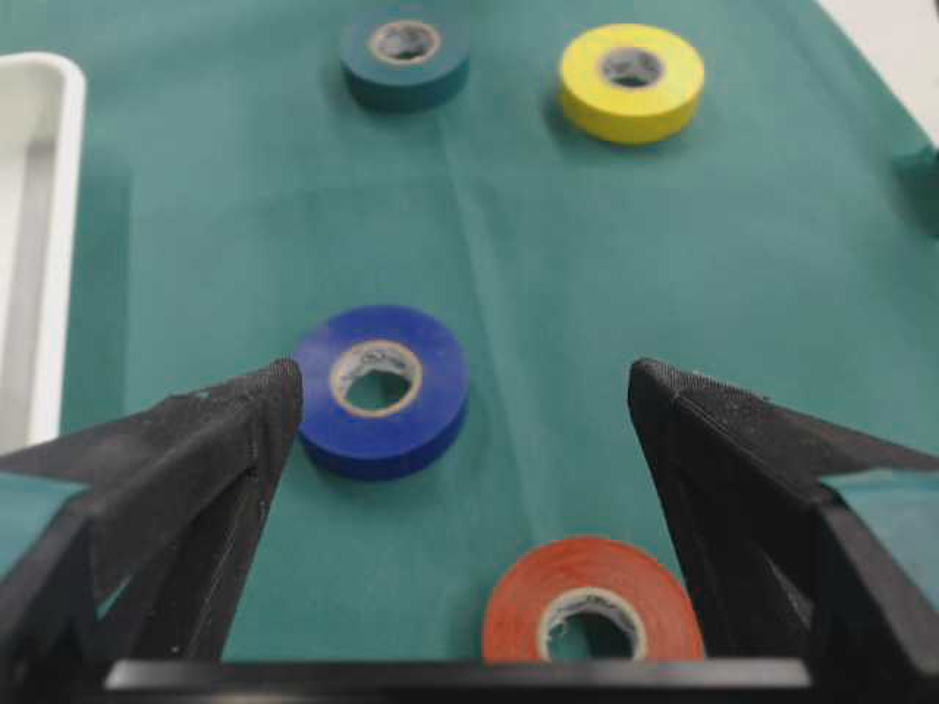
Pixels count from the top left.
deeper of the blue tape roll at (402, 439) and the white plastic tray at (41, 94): The white plastic tray
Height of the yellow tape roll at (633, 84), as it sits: 0.020 m
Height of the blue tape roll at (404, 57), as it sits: 0.018 m
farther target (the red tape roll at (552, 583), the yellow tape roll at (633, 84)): The yellow tape roll
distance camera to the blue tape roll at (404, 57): 0.514 m
